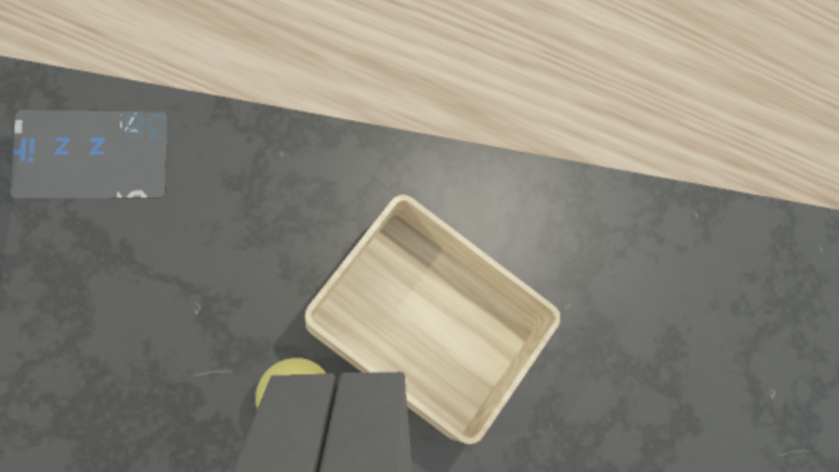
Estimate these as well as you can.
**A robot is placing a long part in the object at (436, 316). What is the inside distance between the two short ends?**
approx. 0.114 m

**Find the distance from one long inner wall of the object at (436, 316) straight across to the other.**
approx. 0.087 m

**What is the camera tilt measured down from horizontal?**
approx. 77°

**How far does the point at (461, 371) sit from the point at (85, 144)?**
approx. 0.264 m

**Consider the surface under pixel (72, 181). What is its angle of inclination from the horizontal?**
approx. 0°

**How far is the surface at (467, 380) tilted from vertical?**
approx. 90°

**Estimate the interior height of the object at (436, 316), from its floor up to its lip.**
approx. 0.045 m

